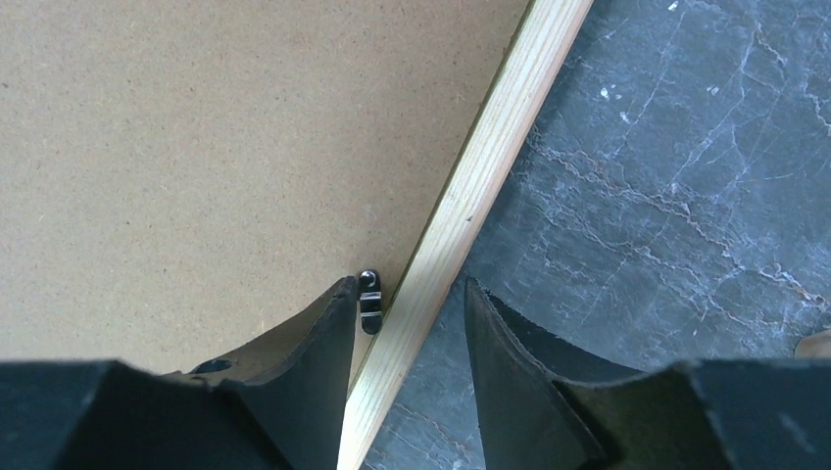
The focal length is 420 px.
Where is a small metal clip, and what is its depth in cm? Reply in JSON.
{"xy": [367, 278], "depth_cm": 15.2}
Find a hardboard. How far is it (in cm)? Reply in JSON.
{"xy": [232, 132], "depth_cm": 14.8}
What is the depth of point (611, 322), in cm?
15.7
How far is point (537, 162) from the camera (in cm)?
15.0
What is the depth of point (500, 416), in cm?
8.9
